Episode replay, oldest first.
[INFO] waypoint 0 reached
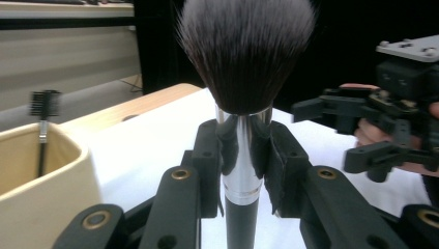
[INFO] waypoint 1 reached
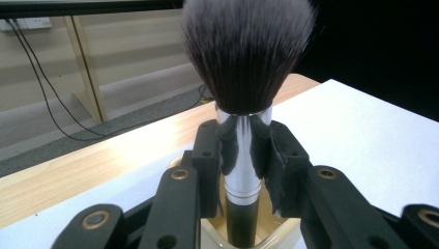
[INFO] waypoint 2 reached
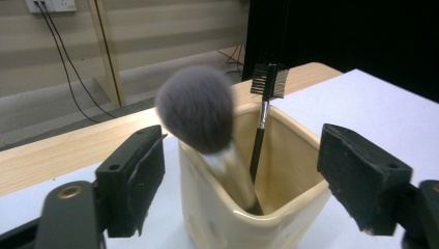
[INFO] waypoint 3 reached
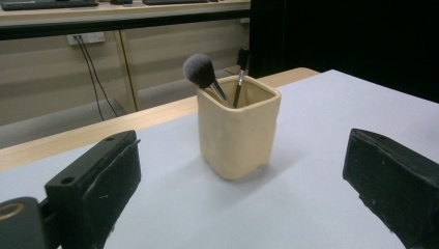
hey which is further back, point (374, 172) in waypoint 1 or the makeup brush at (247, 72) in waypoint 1 point (374, 172) in waypoint 1
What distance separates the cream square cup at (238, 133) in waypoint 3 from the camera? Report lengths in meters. 0.242
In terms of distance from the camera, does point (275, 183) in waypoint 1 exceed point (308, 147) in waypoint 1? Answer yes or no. No.
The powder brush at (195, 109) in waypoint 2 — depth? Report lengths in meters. 0.096
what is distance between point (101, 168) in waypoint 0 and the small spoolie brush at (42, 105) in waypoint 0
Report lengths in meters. 0.135
